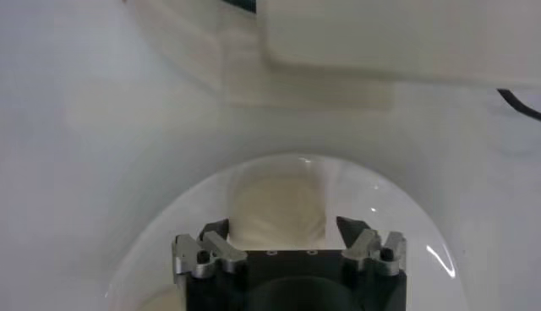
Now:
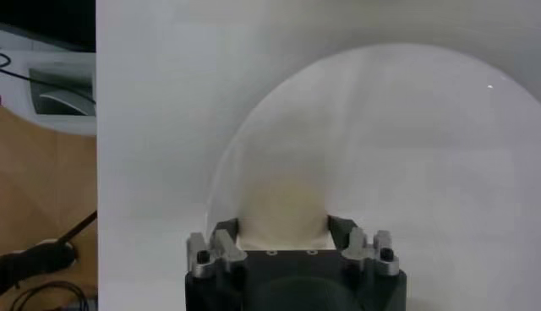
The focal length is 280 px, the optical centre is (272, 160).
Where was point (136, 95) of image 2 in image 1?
[17, 202]
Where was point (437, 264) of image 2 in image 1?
out of view
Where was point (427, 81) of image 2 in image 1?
[324, 183]
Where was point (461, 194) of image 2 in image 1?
hidden
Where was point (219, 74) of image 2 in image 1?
[118, 177]
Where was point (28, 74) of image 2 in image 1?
out of view
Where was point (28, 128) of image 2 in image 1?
out of view
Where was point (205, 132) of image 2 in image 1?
[102, 239]
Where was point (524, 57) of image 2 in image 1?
[405, 156]
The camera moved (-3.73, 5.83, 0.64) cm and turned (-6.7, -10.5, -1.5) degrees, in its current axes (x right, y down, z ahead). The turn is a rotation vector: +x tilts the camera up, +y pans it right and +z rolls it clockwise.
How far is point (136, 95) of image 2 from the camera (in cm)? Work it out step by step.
Same point in image 1: (17, 202)
Lens distortion: small
With the camera's turn undone = (17, 202) rotated by (6.7, 10.5, 1.5) degrees = (99, 160)
Parallax in y = 160 - 95 = 65 px
Pixels from centre = 160 - 160 = 0 px
Depth = (focal length * move down - pixels from centre * move ahead) / parallax = (280 * 5.83 - 0 * 0.64) / 65 = (1632.4 - 0) / 65 = 1632.4 / 65 = 25.1 cm
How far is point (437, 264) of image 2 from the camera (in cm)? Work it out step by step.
Same point in image 1: out of view, so can't triangulate
Depth by eye ≈ 24.9 cm
